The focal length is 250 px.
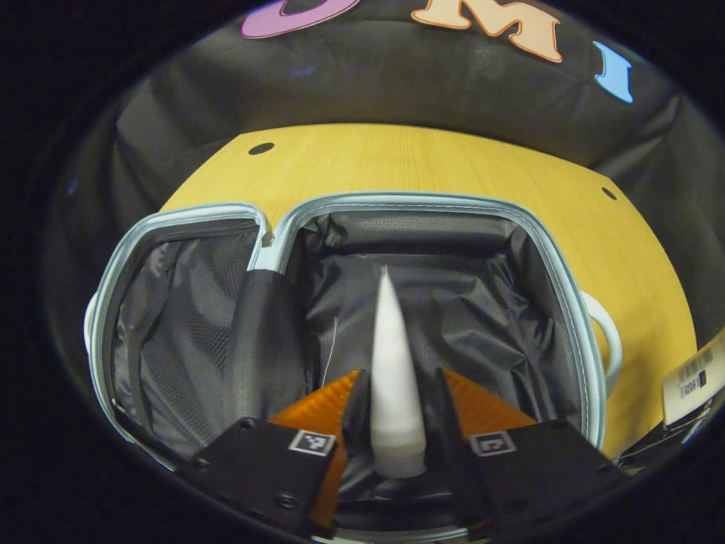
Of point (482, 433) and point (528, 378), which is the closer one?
point (482, 433)

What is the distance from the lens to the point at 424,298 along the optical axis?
21.3 cm

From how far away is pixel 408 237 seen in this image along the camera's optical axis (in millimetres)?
215

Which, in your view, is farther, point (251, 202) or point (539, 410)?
point (251, 202)

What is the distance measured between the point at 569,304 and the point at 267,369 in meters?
0.220

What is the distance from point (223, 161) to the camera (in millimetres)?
401

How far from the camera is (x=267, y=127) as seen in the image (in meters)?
0.471

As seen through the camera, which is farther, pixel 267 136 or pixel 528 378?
pixel 267 136

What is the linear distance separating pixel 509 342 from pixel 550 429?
0.485 feet

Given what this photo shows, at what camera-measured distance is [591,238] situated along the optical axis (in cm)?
27.0

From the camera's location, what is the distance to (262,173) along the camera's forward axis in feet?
1.169

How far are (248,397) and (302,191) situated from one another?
0.976 feet

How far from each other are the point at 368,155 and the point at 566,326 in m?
0.401

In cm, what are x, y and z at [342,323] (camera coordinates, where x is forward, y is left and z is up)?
(20.2, 1.8, -5.0)

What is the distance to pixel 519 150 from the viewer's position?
16.94 inches

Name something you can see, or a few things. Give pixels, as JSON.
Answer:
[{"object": "white suitcase handle", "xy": [608, 332]}, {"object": "white squeeze tube", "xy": [391, 355]}]

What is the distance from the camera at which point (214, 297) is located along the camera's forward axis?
181mm

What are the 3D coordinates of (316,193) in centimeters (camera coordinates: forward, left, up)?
(31.8, 6.7, 12.2)
